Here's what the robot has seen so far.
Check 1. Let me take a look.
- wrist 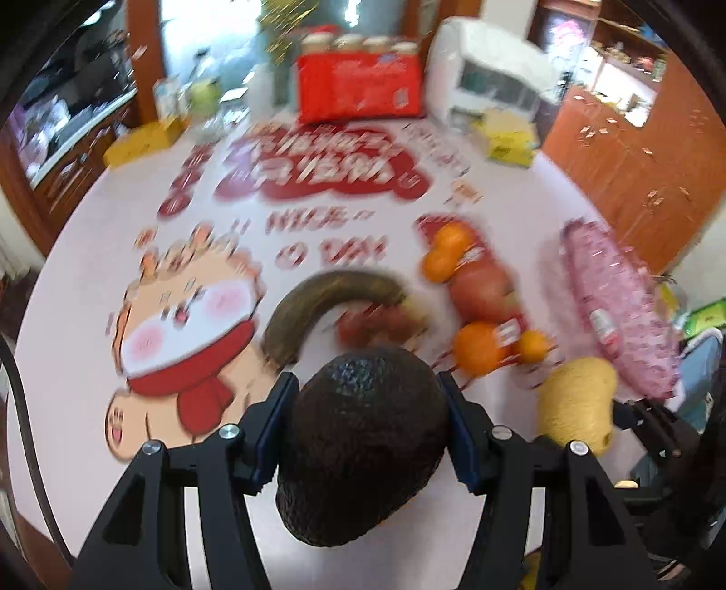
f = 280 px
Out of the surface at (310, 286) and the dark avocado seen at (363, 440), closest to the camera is the dark avocado seen at (363, 440).
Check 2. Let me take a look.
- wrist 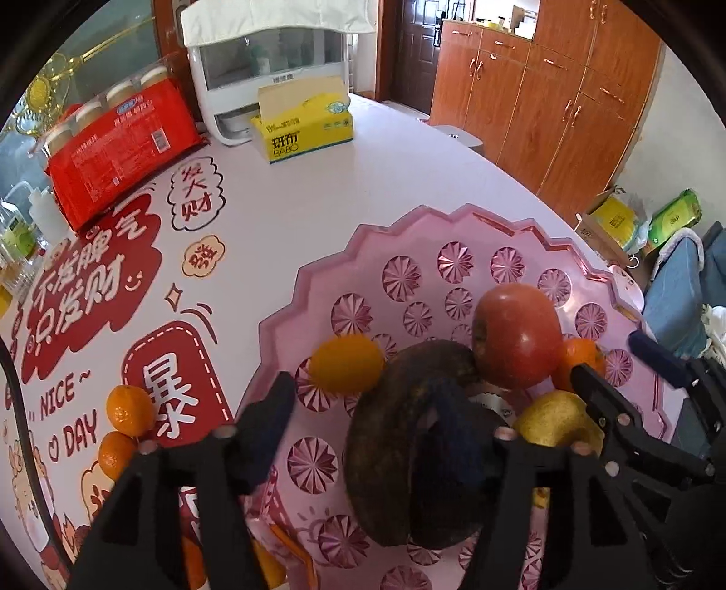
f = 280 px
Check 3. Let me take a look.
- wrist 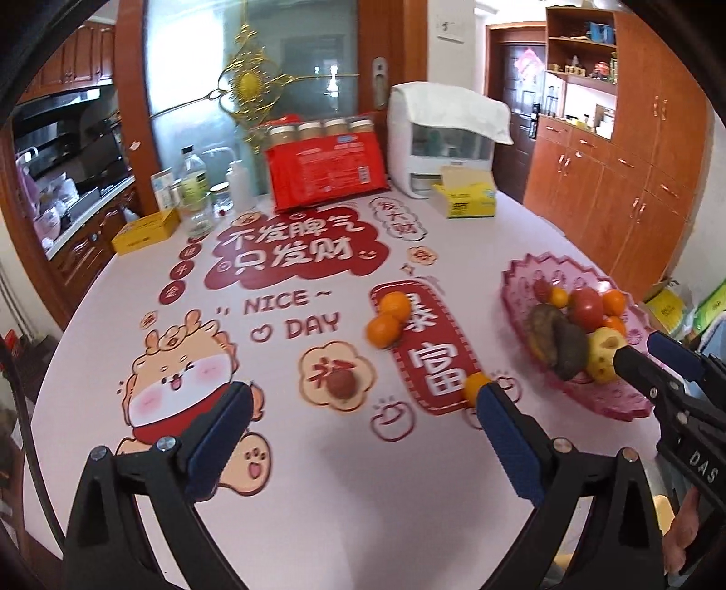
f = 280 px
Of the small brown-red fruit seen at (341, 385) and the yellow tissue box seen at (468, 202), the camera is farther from the yellow tissue box.
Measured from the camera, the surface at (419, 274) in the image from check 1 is 11.3 inches away.
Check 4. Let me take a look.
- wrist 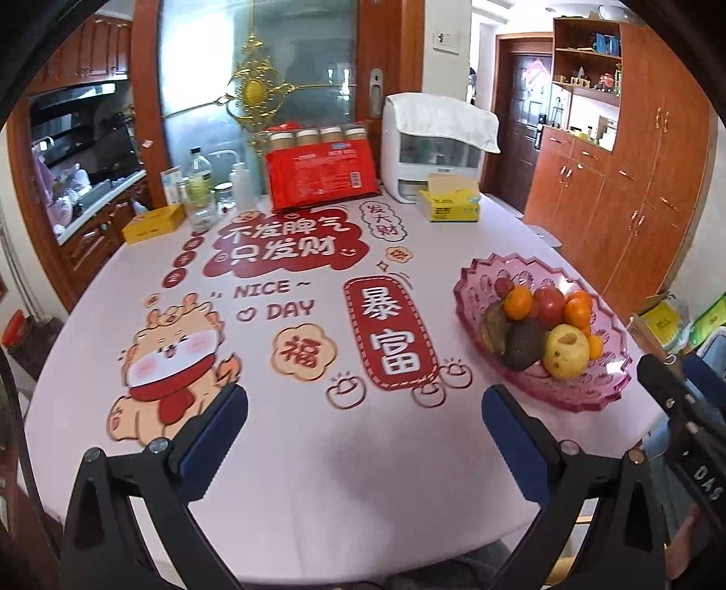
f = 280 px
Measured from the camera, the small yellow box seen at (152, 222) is 22.6 inches away.
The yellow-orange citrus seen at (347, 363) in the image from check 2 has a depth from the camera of 4.9 inches.
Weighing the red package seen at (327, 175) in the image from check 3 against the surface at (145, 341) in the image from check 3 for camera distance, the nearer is the surface at (145, 341) in the image from check 3.
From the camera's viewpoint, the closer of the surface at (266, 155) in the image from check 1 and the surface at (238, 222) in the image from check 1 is the surface at (238, 222) in the image from check 1.
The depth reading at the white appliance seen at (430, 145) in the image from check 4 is 23.6 inches.
